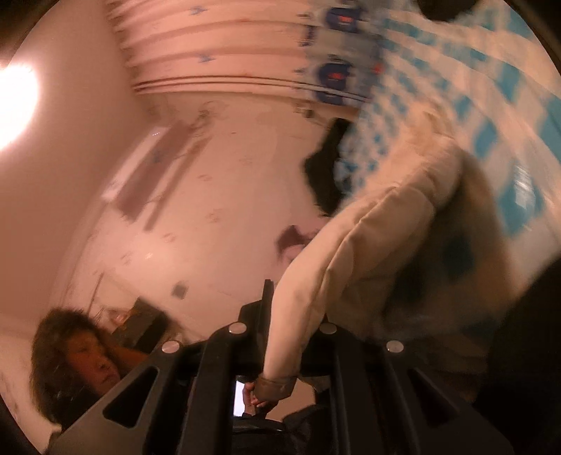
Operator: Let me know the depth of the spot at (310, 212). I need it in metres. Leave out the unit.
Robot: 1.40
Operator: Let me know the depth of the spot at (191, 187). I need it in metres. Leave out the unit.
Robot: 1.53
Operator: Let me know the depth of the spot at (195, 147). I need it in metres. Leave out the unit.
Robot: 1.70
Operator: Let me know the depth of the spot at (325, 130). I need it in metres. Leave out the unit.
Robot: 1.51
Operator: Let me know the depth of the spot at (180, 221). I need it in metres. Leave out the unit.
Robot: 1.41
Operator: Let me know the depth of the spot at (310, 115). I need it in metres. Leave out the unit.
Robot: 1.44
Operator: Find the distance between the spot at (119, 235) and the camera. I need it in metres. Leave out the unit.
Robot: 1.37
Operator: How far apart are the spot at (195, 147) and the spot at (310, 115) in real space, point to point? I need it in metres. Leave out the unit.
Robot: 1.01
